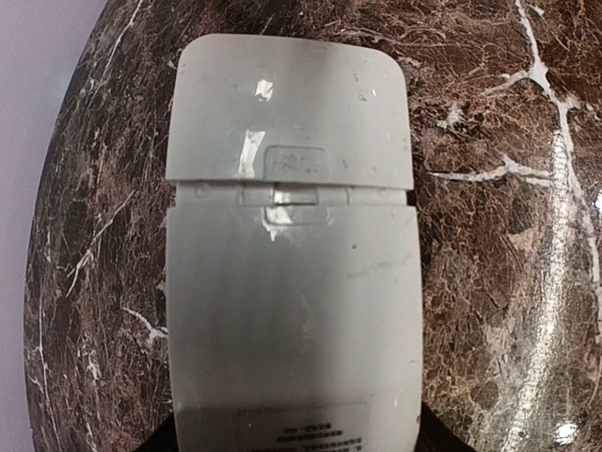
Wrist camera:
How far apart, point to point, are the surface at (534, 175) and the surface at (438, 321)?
9.6 centimeters
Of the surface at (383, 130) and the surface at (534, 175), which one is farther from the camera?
the surface at (534, 175)
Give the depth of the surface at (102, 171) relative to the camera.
30.0 centimeters
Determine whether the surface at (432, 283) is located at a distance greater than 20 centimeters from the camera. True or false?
false
